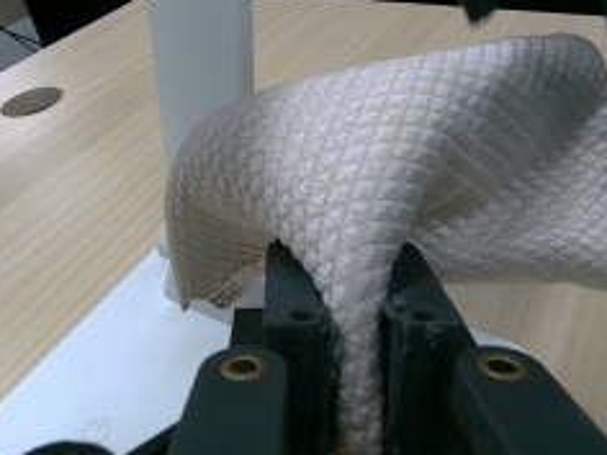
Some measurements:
<question>How much distance separates the camera from point (x=281, y=199)? Roughly is fine. Don't use digits.</question>
<answer>ninety millimetres</answer>
<question>Please identify which of point (x=217, y=404) and point (x=258, y=11) is nearest the camera.</question>
<answer>point (x=217, y=404)</answer>
<question>What's the camera's distance to point (x=268, y=268)? Roughly is fine. Don't use digits.</question>
<answer>ninety-one millimetres</answer>
